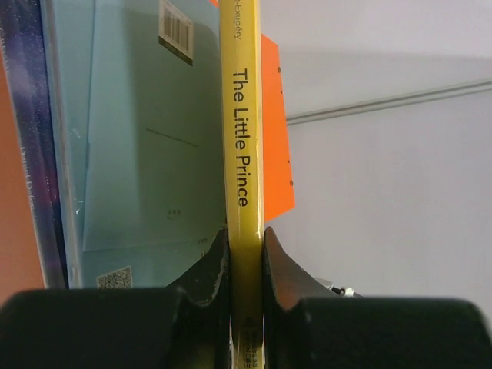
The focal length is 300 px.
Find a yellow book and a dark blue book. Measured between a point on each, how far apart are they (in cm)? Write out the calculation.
Yellow book: pixel (240, 14), depth ~ 9.5 cm
Dark blue book: pixel (21, 27), depth ~ 13.3 cm
Offset in the image plane ~ 10.0 cm
Depth offset = 13.3 - 9.5 = 3.8 cm
Straight-line distance = sqrt(offset in the image plane**2 + depth offset**2) = sqrt(10.0**2 + 3.8**2) = 10.7 cm
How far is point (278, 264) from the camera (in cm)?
8.9
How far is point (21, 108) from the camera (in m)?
0.132
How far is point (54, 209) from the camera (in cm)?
13.7
